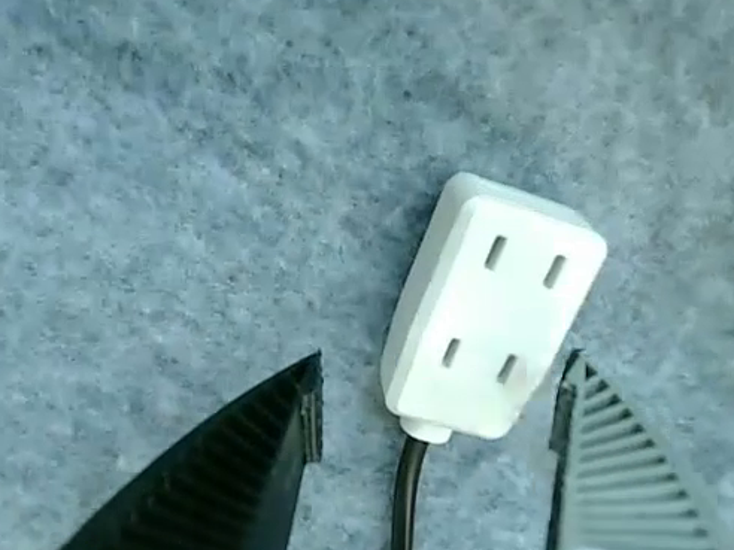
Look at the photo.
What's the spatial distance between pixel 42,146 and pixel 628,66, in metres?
roughly 0.115 metres
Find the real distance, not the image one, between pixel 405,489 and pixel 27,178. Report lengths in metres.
roughly 0.104 metres
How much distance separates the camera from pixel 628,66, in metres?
roughly 0.135 metres
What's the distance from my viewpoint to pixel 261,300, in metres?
roughly 0.142 metres
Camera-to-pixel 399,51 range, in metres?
roughly 0.130 metres
